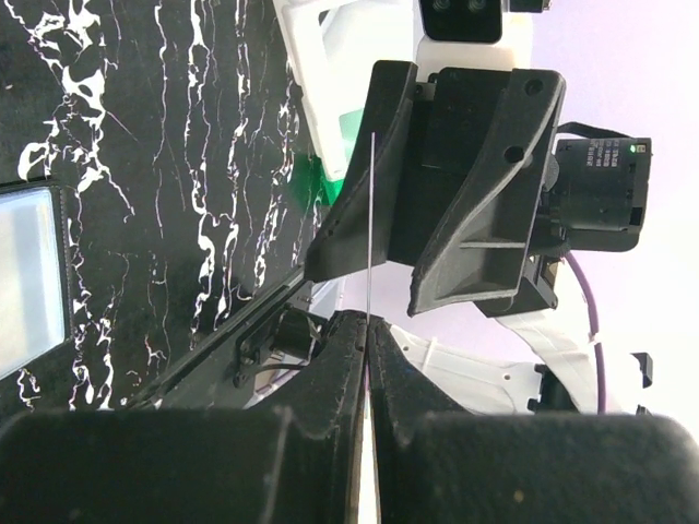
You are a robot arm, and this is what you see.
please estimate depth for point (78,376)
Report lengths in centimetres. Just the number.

32.4

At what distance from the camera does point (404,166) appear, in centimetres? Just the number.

23.9

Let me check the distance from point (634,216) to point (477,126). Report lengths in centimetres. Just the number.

12.0

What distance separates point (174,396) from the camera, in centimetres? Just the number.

45.1

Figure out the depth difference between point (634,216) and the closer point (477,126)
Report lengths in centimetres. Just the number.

4.3

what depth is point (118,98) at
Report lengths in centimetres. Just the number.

29.0

